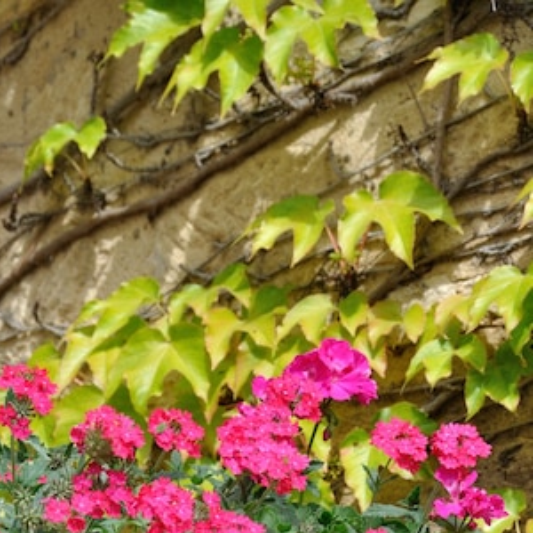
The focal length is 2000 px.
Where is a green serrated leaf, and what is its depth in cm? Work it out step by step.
Position in the image: (466, 63)
Edges: (423, 82), (503, 48)
Span in the image = √((503 - 423)² + (82 - 48)²) = 87 px
True span ≈ 8.8 cm
Depth = focal length · true span / span in the image = 2000 · 8.8 / 87 = 202.3 cm
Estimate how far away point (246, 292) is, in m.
2.195
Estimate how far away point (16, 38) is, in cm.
258.6
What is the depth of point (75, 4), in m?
2.500
